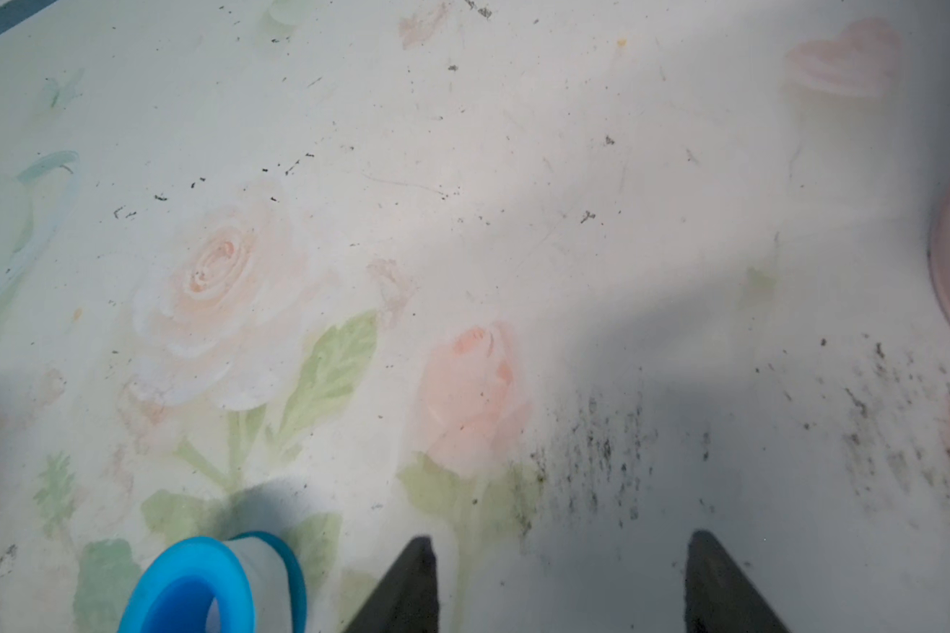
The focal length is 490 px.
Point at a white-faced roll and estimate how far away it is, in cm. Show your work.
Pixel: (225, 579)
Edge pixels: (124, 612), (305, 612)
Size in pixels = 305 - 124 = 181 px
Physical size ≈ 5.7 cm
Depth = focal length * physical size / size in pixels = 490 * 5.7 / 181 = 15.4 cm
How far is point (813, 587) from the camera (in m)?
0.130
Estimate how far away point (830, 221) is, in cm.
16.2
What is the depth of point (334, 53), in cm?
27.1
